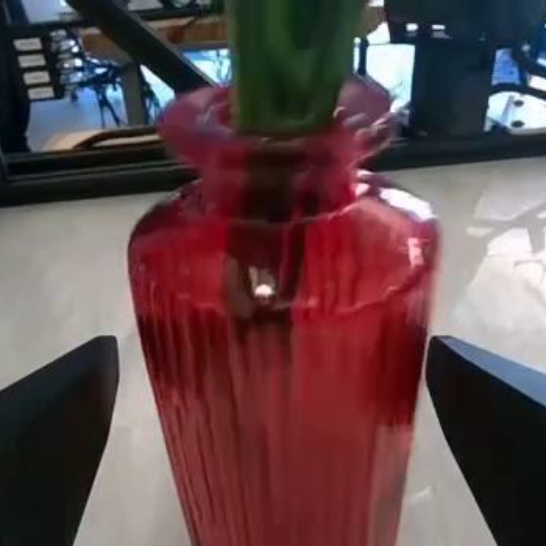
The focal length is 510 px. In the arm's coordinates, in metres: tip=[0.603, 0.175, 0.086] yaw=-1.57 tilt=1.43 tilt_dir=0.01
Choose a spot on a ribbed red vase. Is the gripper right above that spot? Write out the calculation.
Ribbed red vase: at (278, 326)
Spot straight below the gripper: below the picture
Error right in the picture ≈ -0.002 m
Error up in the picture ≈ -0.028 m (as if seen from straight overhead; perspective puts the point's pixel above the landing spot)
Picture right, in the arm's axes = (cos(yaw), sin(yaw)) = (cos(-1.57), sin(-1.57)) = (0.001, -1.000)
Picture up, in the arm's axes = (-sin(yaw), cos(yaw)) = (1.000, 0.001)
Move = error right × picture right + error up × picture up = -0.002 × (0.001, -1.000) + (-0.028) × (1.000, 0.001) = (-0.028, 0.002) m
New position = tip + move = (0.603, 0.175) + (-0.028, 0.002) = (0.575, 0.177) m
Distance to move = √((-0.028)² + 0.002²) = 0.028 m
Lined up (within 0.02 m)? 0.028 ≥ 0.02, so no
